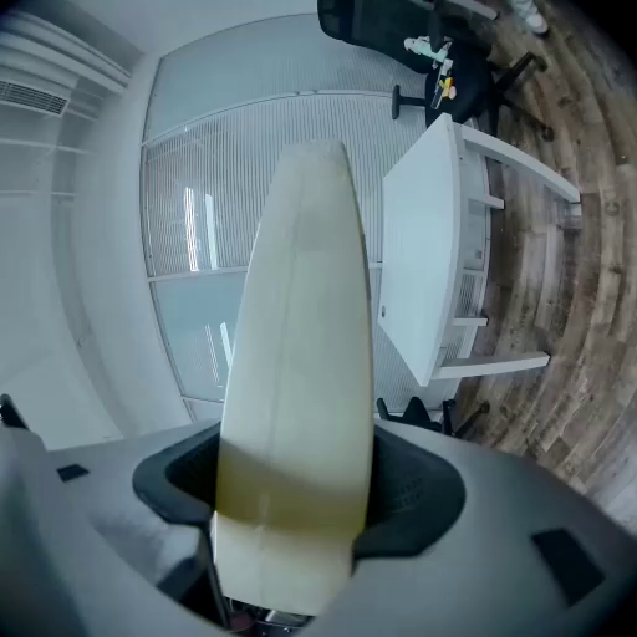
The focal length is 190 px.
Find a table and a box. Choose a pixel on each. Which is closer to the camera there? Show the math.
Table: at (428, 248), depth ~ 46.3 cm
Box: at (304, 325), depth ~ 9.4 cm
Compare the depths: 9.4 < 46.3
Answer: box
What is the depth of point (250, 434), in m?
0.075
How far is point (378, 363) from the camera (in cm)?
116.3
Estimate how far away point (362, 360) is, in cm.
8.4
